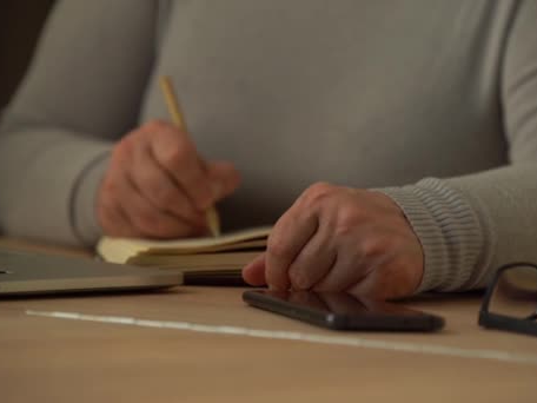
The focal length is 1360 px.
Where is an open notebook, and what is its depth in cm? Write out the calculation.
Pixel: (191, 255)
Edges: (98, 253), (264, 250)
Span in the image = √((264 − 98)² + (253 − 250)²) = 166 px
Physical span ≈ 12.3 cm
Distance from the camera = focal length × physical span / span in the image = 1360 × 12.3 / 166 = 100.8 cm
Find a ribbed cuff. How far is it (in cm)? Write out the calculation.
Pixel: (442, 232)
Edges: (421, 180), (465, 288)
Span in the image = √((465 − 421)² + (288 − 180)²) = 117 px
Physical span ≈ 8.0 cm
Distance from the camera = focal length × physical span / span in the image = 1360 × 8.0 / 117 = 93.0 cm
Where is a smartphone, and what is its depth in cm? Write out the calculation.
Pixel: (344, 311)
Edges: (243, 297), (443, 325)
Span in the image = √((443 − 243)² + (325 − 297)²) = 202 px
Physical span ≈ 11.7 cm
Distance from the camera = focal length × physical span / span in the image = 1360 × 11.7 / 202 = 78.8 cm
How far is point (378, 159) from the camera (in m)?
1.363
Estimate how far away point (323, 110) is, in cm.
141.3
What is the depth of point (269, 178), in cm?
144.3
